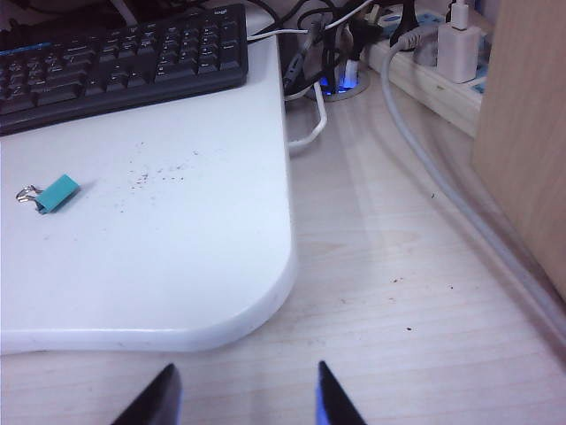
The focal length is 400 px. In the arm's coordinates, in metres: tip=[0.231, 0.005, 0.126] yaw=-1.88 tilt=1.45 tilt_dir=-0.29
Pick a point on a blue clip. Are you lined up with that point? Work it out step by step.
Blue clip: at (49, 198)
Spot straight below the gripper: below the image
Error right in the image ≈ -0.154 m
Error up in the image ≈ 0.150 m
Image right, in the arm's axes = (cos(yaw), sin(yaw)) = (cos(-1.88), sin(-1.88)) = (-0.304, -0.953)
Image up, in the arm's axes = (-sin(yaw), cos(yaw)) = (0.953, -0.304)
Move = error right * image right + error up * image up = -0.154 * (-0.304, -0.953) + 0.150 * (0.953, -0.304) = (0.190, 0.101) m
Target = tip + move = (0.231, 0.005) + (0.190, 0.101) = (0.421, 0.106) m
Distance to move = sqrt(0.190^2 + 0.101^2) = 0.215 m
Lined up (within 0.02 m)? 0.215 >= 0.02, so no
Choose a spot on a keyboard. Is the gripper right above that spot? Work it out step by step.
Keyboard: at (80, 75)
Spot straight below the gripper: below the image
Error right in the image ≈ -0.193 m
Error up in the image ≈ 0.312 m
Image right, in the arm's axes = (cos(yaw), sin(yaw)) = (cos(-1.88), sin(-1.88)) = (-0.304, -0.953)
Image up, in the arm's axes = (-sin(yaw), cos(yaw)) = (0.953, -0.304)
Move = error right * image right + error up * image up = -0.193 * (-0.304, -0.953) + 0.312 * (0.953, -0.304) = (0.356, 0.089) m
Target = tip + move = (0.231, 0.005) + (0.356, 0.089) = (0.587, 0.094) m
Distance to move = sqrt(0.356^2 + 0.089^2) = 0.367 m
Lined up (within 0.02 m)? 0.367 >= 0.02, so no
